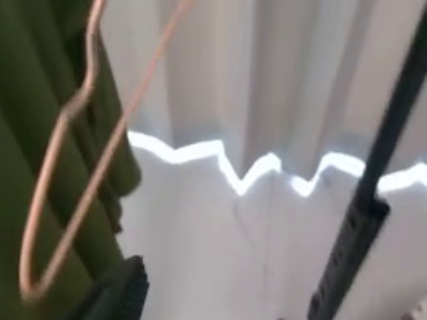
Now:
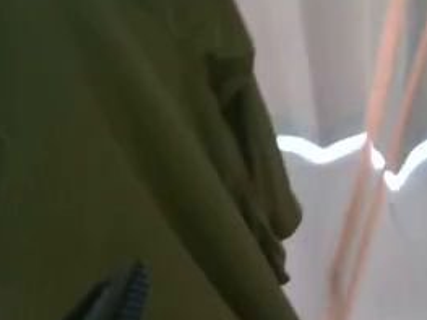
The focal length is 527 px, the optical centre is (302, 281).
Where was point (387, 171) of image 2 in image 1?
[233, 176]
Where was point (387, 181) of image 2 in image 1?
[233, 185]
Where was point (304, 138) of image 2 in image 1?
[158, 139]
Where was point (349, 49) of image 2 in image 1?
[203, 56]
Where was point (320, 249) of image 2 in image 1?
[165, 239]
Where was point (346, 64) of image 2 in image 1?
[200, 69]
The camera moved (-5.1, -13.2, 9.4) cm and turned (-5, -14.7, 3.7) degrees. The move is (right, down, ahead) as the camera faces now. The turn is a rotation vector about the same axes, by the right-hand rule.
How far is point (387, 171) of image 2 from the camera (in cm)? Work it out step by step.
In image 1: (233, 176)
Lens distortion: small
Without the rotation = (233, 176) rotated by (5, 14.7, -3.7) degrees = (361, 128)
Parallax in y = 128 - 171 = -43 px
Pixels from centre = 128 - 281 = -153 px
Depth = (focal length * move down - pixels from centre * move ahead) / parallax = (527 * (-13.2) - (-153) * 9.4) / (-43) = (-6956.4 - (-1438.2)) / (-43) = -5518.2 / (-43) = 128.3 cm
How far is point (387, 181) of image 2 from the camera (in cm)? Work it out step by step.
In image 1: (233, 185)
Lens distortion: small
Without the rotation = (233, 185) rotated by (5, 14.7, -3.7) degrees = (361, 137)
Parallax in y = 137 - 181 = -44 px
Pixels from centre = 137 - 281 = -144 px
Depth = (focal length * move down - pixels from centre * move ahead) / parallax = (527 * (-13.2) - (-144) * 9.4) / (-44) = (-6956.4 - (-1353.6)) / (-44) = -5602.8 / (-44) = 127.3 cm
